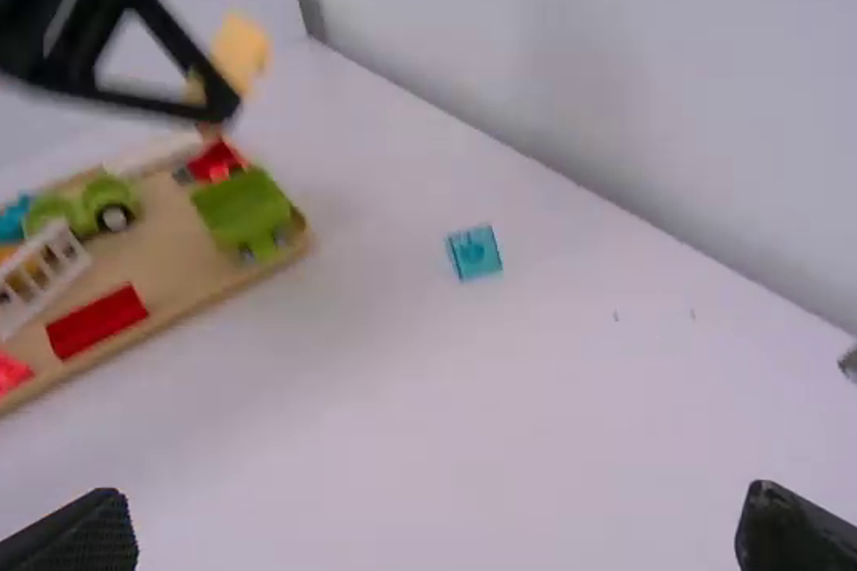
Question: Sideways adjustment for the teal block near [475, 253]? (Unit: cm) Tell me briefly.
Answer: 3.1 cm right, roughly.

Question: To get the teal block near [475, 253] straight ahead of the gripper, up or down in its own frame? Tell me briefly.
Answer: You'd move down.

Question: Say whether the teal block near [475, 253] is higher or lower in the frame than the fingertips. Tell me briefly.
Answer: In the frame, the teal block near [475, 253] appears higher than the fingertips.

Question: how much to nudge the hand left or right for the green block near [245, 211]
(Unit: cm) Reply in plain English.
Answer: 14.4 cm left to line up with the green block near [245, 211].

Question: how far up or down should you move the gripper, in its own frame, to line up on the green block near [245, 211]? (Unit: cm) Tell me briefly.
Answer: Move the gripper 8.4 cm down.

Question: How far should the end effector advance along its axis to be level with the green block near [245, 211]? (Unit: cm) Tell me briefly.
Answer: 39.1 cm more.

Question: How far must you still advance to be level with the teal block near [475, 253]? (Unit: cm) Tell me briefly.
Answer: 34.8 cm or so.

